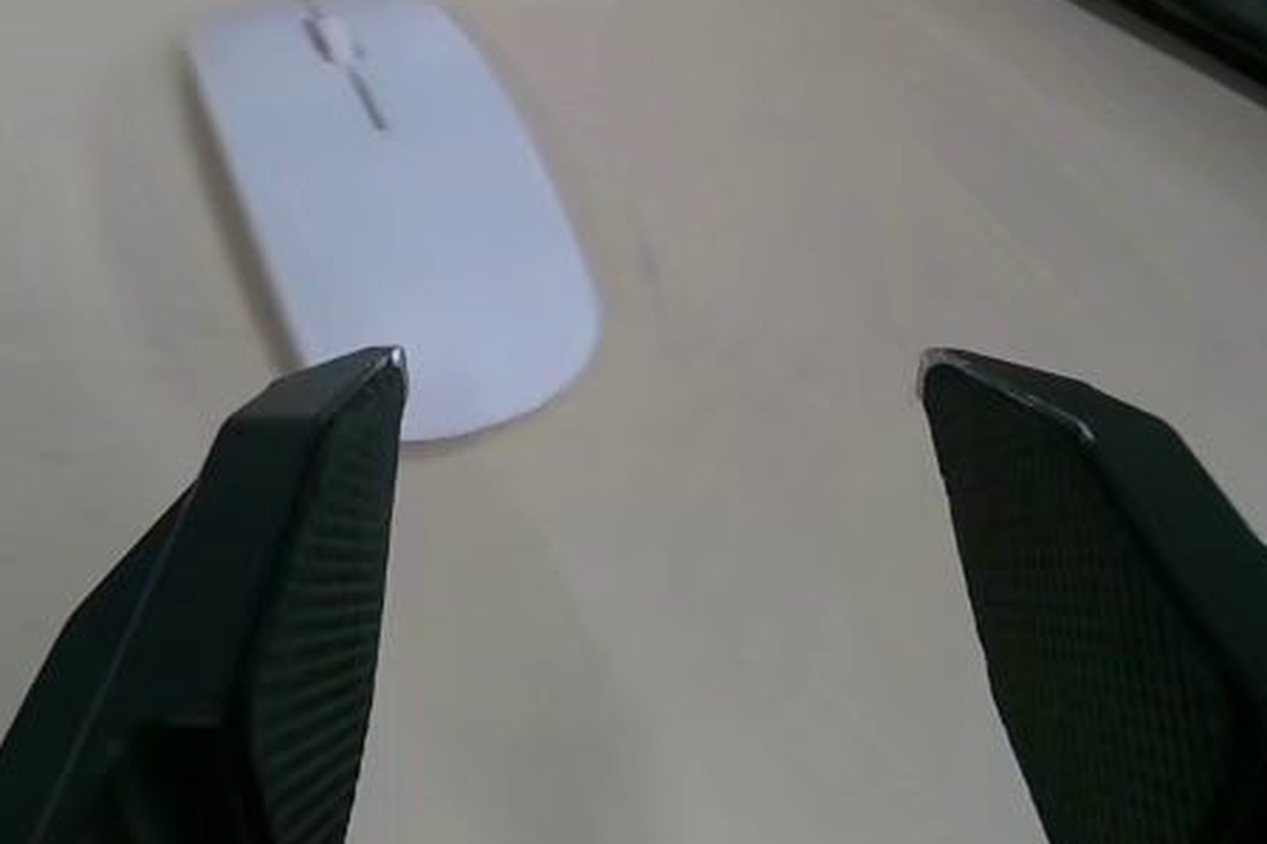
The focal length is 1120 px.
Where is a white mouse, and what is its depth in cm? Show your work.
Pixel: (450, 207)
Opposite edges: (262, 254), (537, 152)
Size in the image = √((537 - 262)² + (254 - 152)²) = 293 px
True size ≈ 6.1 cm
Depth = focal length × true size / size in the image = 1120 × 6.1 / 293 = 23.3 cm
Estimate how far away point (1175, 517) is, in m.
0.07
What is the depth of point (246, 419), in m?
0.08
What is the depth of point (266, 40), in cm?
24.5
